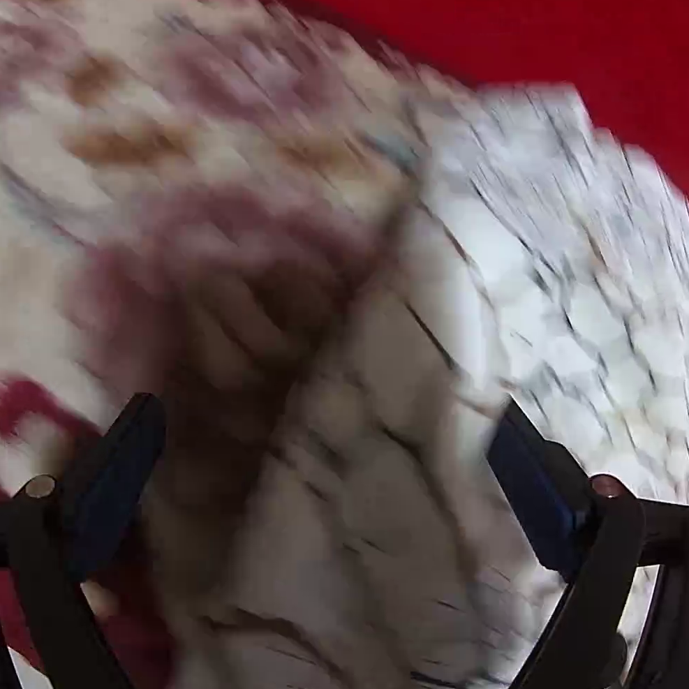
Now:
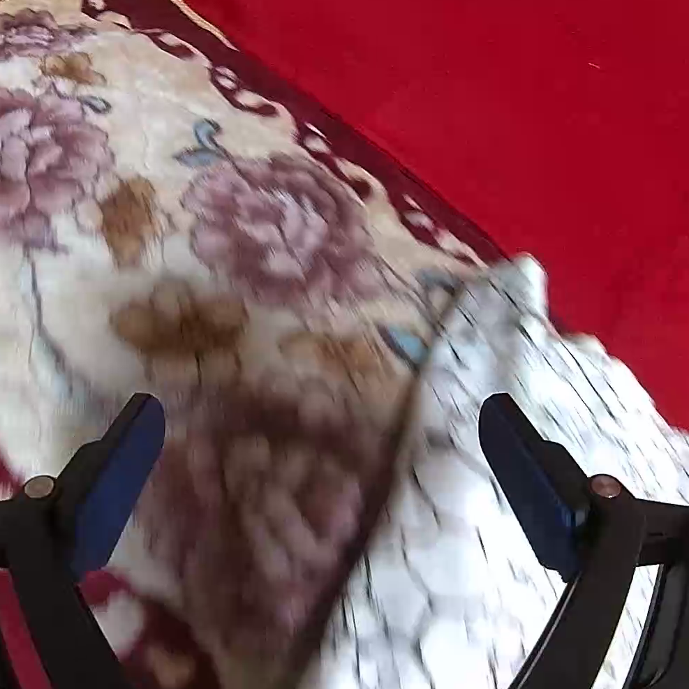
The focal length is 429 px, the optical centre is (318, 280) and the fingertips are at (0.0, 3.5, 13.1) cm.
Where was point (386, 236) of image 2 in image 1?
[361, 72]
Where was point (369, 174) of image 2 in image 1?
[337, 28]
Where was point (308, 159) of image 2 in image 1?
[272, 23]
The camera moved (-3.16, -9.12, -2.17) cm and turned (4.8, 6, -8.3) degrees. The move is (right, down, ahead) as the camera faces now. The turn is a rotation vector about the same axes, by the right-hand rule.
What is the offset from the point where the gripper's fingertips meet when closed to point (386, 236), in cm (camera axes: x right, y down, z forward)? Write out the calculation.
Match in image 1: (361, 72)
Lens distortion: too large to triangulate
Depth by eye: about 32.2 cm
Right of the camera = (x - centre x) * depth / focal length = (386 - 318) * 32.2 / 429 = 5.1 cm
Down from the camera = (y - centre y) * depth / focal length = (236 - 280) * 32.2 / 429 = -3.3 cm
From the fingertips = (right, down, depth) - fingertips = (5.1, -3.3, 32.2) - (0.0, 3.5, 13.1) = (5.1, -6.8, 19.1) cm
Would the fingertips close on that exact spot? no
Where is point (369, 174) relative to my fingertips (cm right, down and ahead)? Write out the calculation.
Match in image 1: (337, 28)
Lens distortion: too large to triangulate
Depth by eye: about 35.7 cm
Right of the camera: about 4.4 cm
Down from the camera: about -9.1 cm
From the fingertips = (right, down, depth) - fingertips = (4.4, -9.1, 35.7) - (0.0, 3.5, 13.1) = (4.4, -12.6, 22.6) cm
Would the fingertips close on that exact spot? no
